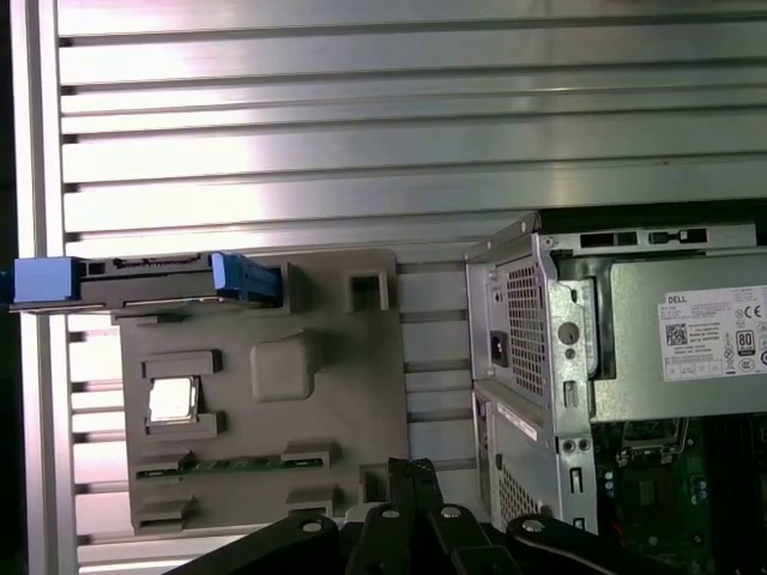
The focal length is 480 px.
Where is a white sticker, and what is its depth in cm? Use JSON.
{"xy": [712, 328], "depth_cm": 22.6}
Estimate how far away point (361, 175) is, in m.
0.383
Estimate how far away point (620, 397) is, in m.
0.224
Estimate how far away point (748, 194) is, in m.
0.391
